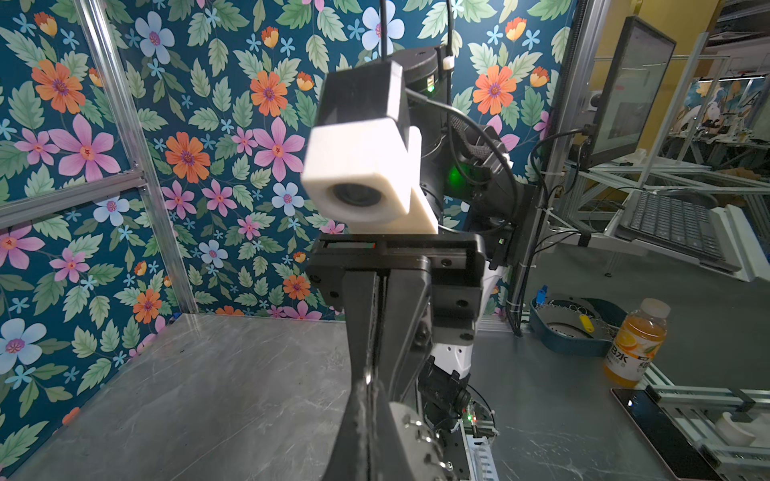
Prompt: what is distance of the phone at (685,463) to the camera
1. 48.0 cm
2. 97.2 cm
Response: 1

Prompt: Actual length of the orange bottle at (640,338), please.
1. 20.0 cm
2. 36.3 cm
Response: 1

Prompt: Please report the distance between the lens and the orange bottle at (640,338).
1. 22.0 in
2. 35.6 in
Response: 1

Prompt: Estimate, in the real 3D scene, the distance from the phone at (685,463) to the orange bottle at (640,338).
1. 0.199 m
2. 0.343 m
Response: 1

